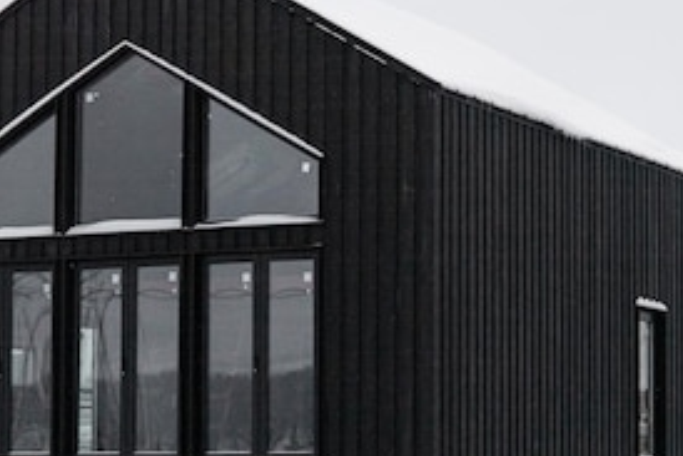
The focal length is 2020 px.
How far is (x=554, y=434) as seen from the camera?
68.4 feet

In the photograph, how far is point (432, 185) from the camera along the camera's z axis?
61.0 ft

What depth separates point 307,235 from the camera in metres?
19.2

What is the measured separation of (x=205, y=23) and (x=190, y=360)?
3.35 m

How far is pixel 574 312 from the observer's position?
846 inches

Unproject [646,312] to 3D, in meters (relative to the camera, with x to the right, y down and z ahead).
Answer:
(3.61, 1.00, 23.77)

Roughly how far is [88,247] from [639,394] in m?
6.90

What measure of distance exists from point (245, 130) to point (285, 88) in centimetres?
64

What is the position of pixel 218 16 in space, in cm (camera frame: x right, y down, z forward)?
(-122, -210, 2003)

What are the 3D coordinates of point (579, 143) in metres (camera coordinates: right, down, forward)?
(2.57, -0.92, 21.73)

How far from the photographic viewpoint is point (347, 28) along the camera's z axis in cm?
1925

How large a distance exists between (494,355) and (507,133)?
7.36 feet

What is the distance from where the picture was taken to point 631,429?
75.9 feet

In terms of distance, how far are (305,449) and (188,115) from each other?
358 cm

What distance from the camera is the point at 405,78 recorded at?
18.8 metres

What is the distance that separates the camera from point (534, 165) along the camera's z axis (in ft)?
67.9

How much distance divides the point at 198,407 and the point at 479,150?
370 cm

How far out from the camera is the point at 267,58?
775 inches
